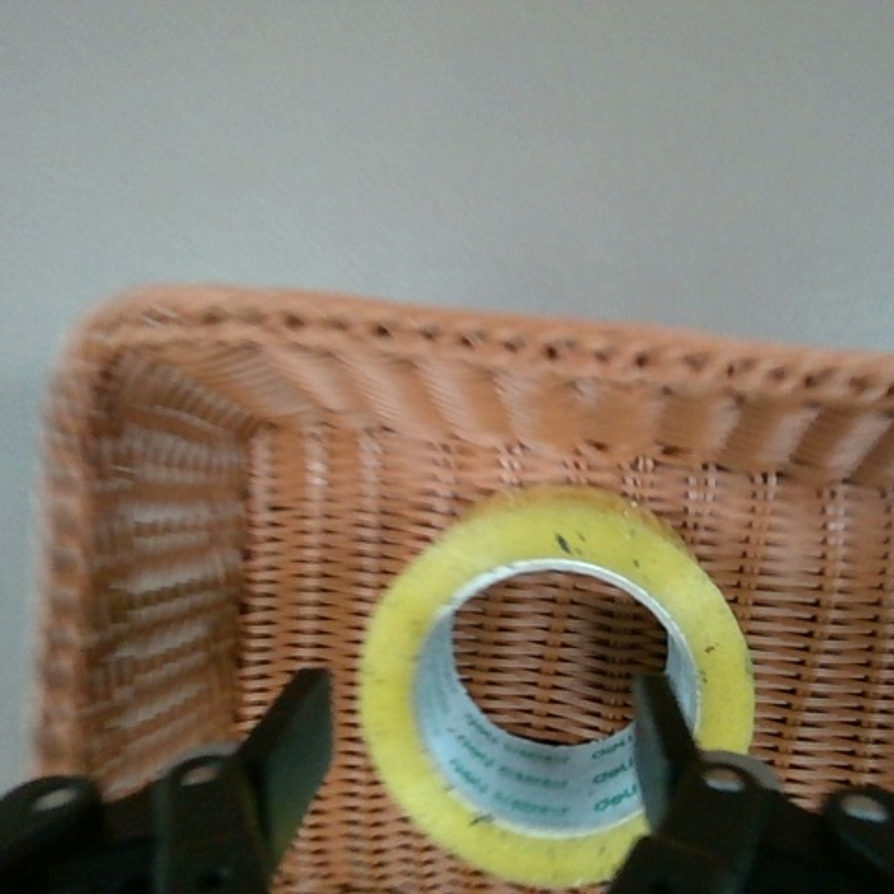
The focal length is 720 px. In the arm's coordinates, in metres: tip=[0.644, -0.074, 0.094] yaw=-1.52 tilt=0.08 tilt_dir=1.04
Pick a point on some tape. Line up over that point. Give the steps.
Tape: pixel (541, 814)
Where the gripper would land: (517, 617)
Offset right in the picture ≈ 0.009 m
Offset up in the picture ≈ -0.051 m
Picture right, in the arm's axes = (cos(yaw), sin(yaw)) = (cos(-1.52), sin(-1.52)) = (0.051, -0.999)
Picture up, in the arm's axes = (-sin(yaw), cos(yaw)) = (0.999, 0.051)
Move = offset right × picture right + offset up × picture up = 0.009 × (0.051, -0.999) + (-0.051) × (0.999, 0.051) = (-0.050, -0.012) m
Target = tip + move = (0.644, -0.074) + (-0.050, -0.012) = (0.594, -0.086) m
Length of the move = √((-0.050)² + (-0.012)²) = 0.051 m
Lined up already (within 0.02 m)? 0.051 ≥ 0.02, so no
